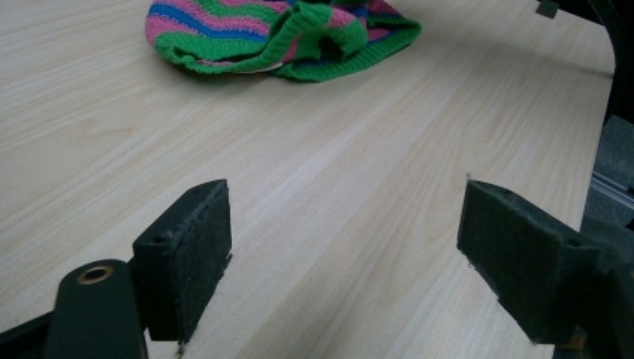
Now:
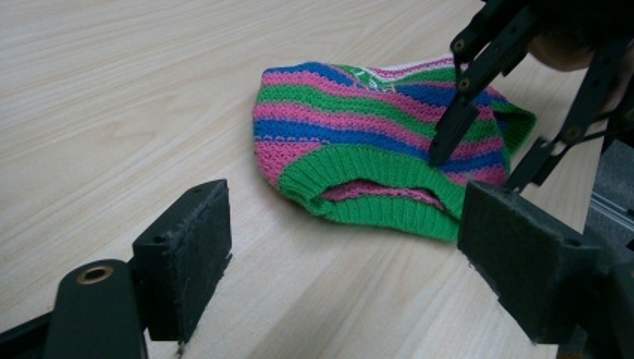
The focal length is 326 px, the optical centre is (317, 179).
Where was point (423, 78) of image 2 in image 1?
moved
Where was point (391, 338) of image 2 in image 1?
[380, 338]
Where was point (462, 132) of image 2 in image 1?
moved
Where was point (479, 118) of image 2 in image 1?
moved
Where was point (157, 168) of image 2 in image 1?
[134, 167]
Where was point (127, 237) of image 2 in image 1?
[102, 241]
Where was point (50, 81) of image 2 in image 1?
[18, 77]
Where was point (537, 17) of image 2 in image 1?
moved
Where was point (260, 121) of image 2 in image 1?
moved
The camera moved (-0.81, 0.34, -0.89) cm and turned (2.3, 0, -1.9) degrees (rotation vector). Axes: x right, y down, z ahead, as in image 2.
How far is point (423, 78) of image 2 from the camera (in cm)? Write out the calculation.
Same point in image 1: it moved, so can't triangulate
Depth by eye ≈ 24.1 cm
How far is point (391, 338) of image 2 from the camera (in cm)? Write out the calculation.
Same point in image 1: (380, 338)
Lens distortion: small
Without the rotation = (380, 338) rotated by (-2.3, 0, 1.9) degrees = (376, 357)
Parallax in y = 357 - 338 = 19 px
Pixels from centre = 357 - 179 = 178 px
Depth = (focal length × move down - pixels from centre × move ahead) / parallax = (326 × 0.34 - 178 × (-0.89)) / 19 = (110.84 - (-158.42)) / 19 = 269.26 / 19 = 14.2 cm
